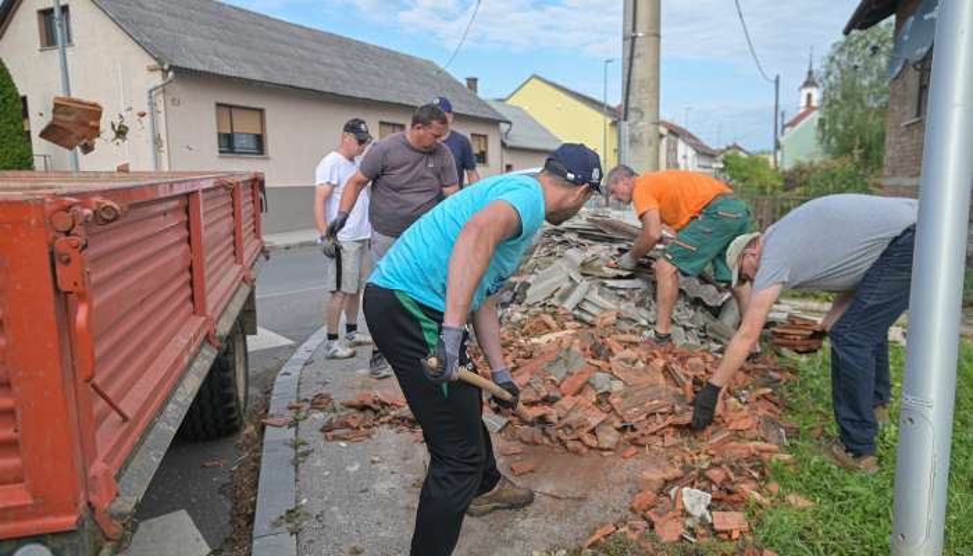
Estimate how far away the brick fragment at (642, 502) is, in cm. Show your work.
Endpoints: (631, 510), (655, 492)
Real size ≈ 14.3 cm
Size in pixels = sqrt((655 - 631)^2 + (510 - 492)^2) = 30 px
Focal length ≈ 680 px
Depth = focal length * real size / size in pixels = 680 * 14.3 / 30 = 324.1 cm
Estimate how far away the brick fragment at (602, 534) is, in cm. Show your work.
Endpoints: (582, 545), (617, 524)
Real size ≈ 18.1 cm
Size in pixels = sqrt((617 - 582)^2 + (545 - 524)^2) = 41 px
Depth = focal length * real size / size in pixels = 680 * 18.1 / 41 = 300.2 cm
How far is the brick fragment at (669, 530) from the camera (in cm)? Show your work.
Endpoints: (654, 529), (684, 529)
Real size ≈ 13.2 cm
Size in pixels = 684 - 654 = 30 px
Depth = focal length * real size / size in pixels = 680 * 13.2 / 30 = 299.2 cm
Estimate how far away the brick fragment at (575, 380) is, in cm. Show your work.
Endpoints: (560, 393), (595, 367)
Real size ≈ 27.3 cm
Size in pixels = sqrt((595 - 560)^2 + (393 - 367)^2) = 44 px
Depth = focal length * real size / size in pixels = 680 * 27.3 / 44 = 421.9 cm
